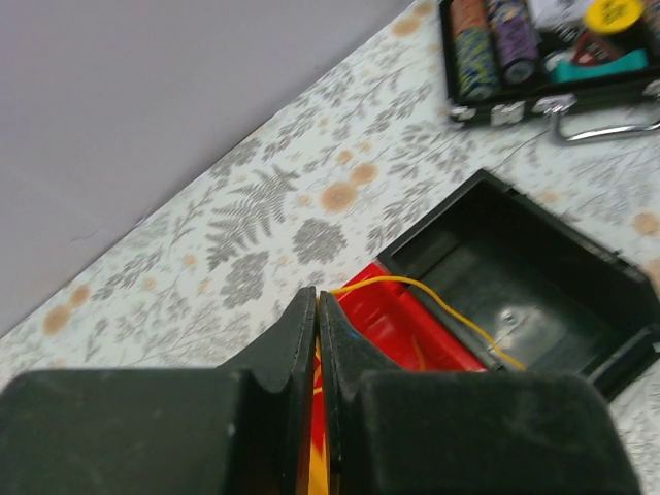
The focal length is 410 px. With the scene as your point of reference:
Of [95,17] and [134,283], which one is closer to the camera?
[95,17]

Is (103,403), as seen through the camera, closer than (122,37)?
Yes

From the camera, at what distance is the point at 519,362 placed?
0.328 meters

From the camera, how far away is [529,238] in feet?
1.080

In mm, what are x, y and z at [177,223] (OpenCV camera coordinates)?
(-186, -36, 521)

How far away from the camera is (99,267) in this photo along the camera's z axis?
52.7cm

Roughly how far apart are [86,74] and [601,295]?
0.502 meters

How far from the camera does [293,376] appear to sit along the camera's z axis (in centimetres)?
7.1

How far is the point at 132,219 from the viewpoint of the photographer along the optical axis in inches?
21.09

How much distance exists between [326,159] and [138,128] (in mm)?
222

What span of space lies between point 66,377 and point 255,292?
0.409 meters

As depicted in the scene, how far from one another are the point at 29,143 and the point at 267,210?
0.829 feet

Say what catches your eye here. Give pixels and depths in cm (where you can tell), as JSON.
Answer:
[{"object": "yellow cable", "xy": [397, 278]}, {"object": "red bin", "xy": [382, 309], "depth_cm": 36.3}]

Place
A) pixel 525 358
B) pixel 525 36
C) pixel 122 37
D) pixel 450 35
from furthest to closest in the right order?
pixel 450 35 > pixel 525 36 > pixel 122 37 > pixel 525 358

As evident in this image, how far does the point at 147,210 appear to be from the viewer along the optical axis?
1.781 feet

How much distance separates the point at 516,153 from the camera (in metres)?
0.421

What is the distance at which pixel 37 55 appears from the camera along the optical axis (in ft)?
1.199

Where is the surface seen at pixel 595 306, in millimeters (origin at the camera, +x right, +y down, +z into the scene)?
(217, 44, 318)
